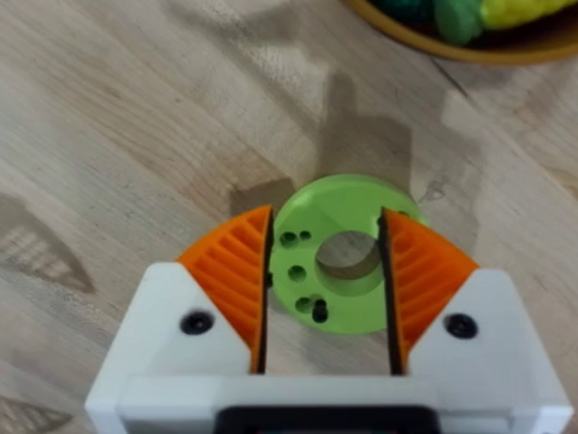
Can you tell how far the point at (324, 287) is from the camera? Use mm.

232 millimetres

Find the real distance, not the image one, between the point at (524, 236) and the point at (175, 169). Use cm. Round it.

19 centimetres

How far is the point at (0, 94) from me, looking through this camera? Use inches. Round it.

9 inches

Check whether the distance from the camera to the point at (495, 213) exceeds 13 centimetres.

Yes

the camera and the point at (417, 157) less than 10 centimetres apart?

No

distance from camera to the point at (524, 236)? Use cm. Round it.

23 centimetres

